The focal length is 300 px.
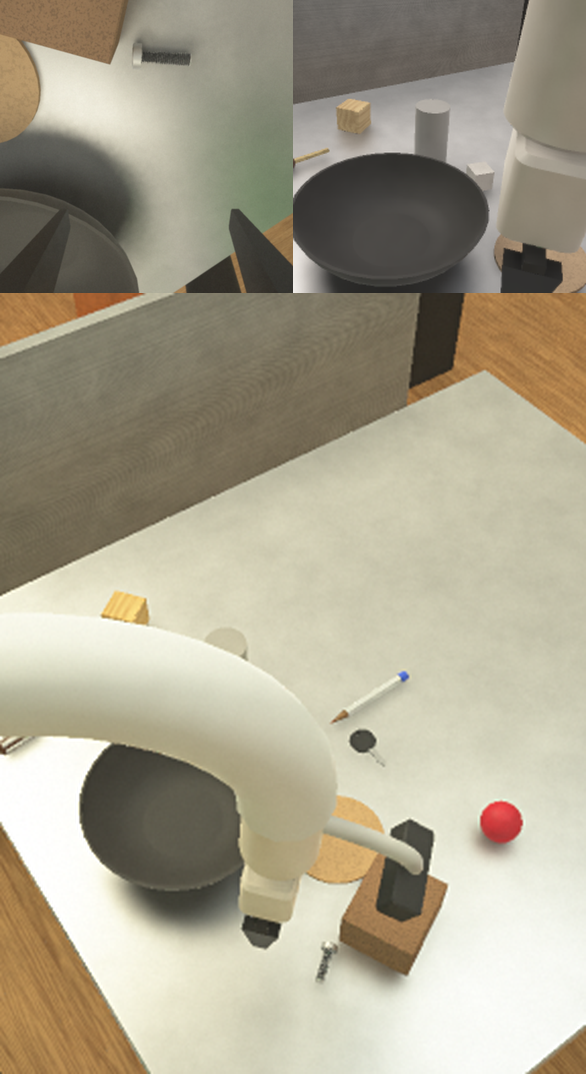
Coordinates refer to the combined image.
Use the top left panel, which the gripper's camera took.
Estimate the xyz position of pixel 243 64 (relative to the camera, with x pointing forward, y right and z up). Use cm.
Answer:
(18.7, 6.1, 5.2)

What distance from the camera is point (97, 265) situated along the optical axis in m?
0.269

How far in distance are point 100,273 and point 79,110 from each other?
0.155 metres

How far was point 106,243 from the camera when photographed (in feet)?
0.798

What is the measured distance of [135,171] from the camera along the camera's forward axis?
22.9cm

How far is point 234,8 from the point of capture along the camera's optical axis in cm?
17.1

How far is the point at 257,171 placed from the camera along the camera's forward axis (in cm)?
22.9

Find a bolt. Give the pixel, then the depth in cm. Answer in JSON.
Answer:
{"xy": [159, 57], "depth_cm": 17.5}

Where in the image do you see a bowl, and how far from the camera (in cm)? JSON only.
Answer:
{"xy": [11, 227], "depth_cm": 25.3}

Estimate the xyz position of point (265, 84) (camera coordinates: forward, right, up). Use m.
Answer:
(0.194, 0.078, 0.040)

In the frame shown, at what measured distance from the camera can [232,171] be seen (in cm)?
22.9

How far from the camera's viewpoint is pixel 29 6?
125 mm

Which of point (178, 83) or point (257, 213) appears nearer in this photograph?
point (178, 83)

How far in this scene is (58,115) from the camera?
0.205 meters

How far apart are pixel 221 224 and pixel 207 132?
0.091 metres

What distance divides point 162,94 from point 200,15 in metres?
0.053

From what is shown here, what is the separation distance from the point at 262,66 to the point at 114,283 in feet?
0.690

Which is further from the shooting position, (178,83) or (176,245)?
(176,245)
